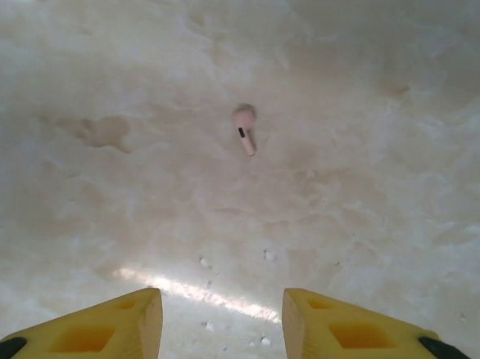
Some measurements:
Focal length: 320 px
**If I wanted my jaws lined up with the pale pink earbud, how far would I slide sideways? (in cm)**
right: 1.8cm

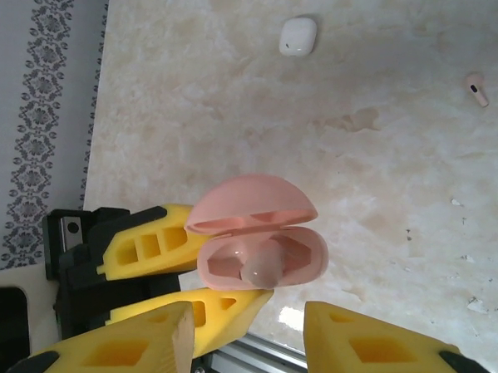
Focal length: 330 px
**If I wanted my jaws lined up with the pale pink earbud located at (475,80), how far would I slide sideways? (in cm)**
right: 21.5cm

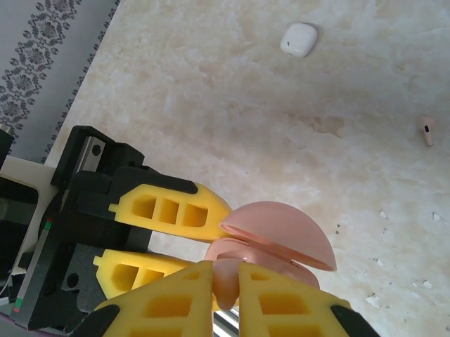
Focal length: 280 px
**If I wanted my jaws lined up with the earbud located at (427,123), how far would I slide sideways? (in cm)**
right: 22.9cm

